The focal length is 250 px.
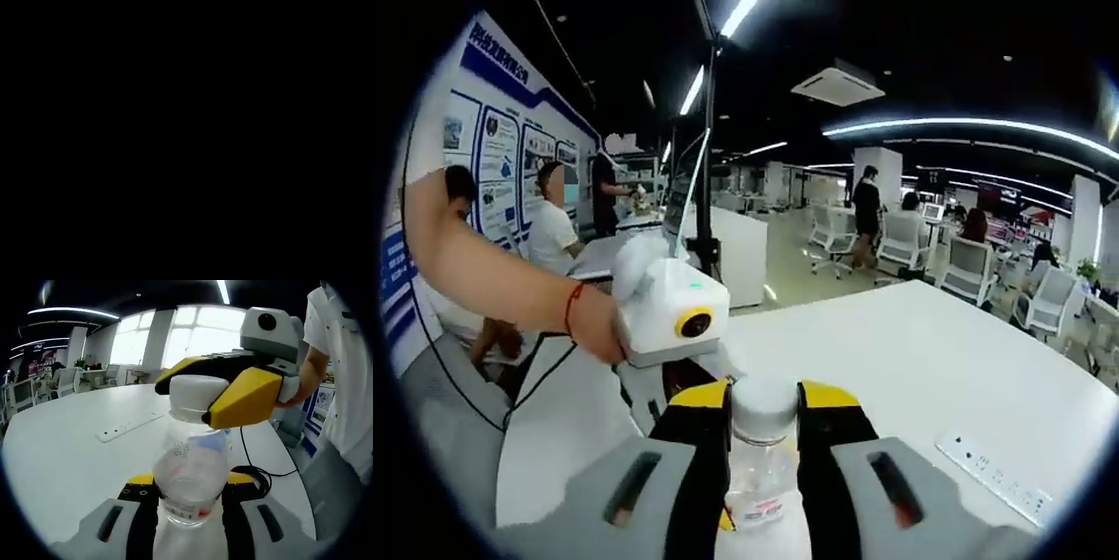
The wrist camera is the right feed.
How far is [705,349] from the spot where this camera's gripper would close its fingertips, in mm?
71

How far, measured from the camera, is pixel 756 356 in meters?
0.42

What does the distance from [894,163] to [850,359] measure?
540.0cm

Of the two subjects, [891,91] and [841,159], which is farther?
[841,159]

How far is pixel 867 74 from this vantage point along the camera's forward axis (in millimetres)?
2092

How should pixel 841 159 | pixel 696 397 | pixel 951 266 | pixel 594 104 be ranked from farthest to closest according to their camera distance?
pixel 841 159
pixel 594 104
pixel 951 266
pixel 696 397

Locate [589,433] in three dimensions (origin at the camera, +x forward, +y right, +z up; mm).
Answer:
(208, -221, -211)

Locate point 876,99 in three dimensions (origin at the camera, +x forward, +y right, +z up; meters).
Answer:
(2.883, 1.856, 2.740)

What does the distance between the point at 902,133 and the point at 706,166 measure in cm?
540.8

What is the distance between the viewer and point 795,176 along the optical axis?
17.217ft

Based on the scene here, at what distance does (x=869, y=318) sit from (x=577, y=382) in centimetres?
62.9

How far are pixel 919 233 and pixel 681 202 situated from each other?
2.69 m

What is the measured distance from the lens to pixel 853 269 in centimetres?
332.5

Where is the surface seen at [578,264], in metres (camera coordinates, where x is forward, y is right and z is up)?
(0.402, -0.368, 0.015)

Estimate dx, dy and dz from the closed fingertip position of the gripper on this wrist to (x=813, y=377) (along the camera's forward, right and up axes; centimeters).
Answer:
(23.7, 7.5, -11.5)

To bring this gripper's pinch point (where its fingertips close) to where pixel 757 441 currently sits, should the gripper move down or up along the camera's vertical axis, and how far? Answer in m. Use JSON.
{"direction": "down", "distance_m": 0.030}

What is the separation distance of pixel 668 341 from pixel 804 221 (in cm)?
508.2

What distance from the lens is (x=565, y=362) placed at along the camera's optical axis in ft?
1.04

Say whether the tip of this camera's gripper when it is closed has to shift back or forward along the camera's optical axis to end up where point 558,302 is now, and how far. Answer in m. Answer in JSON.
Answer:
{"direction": "forward", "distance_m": 0.044}

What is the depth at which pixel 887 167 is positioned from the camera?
431.5cm

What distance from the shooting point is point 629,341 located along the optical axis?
0.426 ft

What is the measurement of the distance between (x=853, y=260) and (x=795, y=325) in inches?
117.36

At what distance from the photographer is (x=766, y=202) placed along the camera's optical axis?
5.30 meters

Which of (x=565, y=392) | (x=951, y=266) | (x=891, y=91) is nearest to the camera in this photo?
(x=565, y=392)

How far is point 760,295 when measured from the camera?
2244 mm

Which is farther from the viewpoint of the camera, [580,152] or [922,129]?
[922,129]

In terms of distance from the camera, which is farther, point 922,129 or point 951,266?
point 922,129
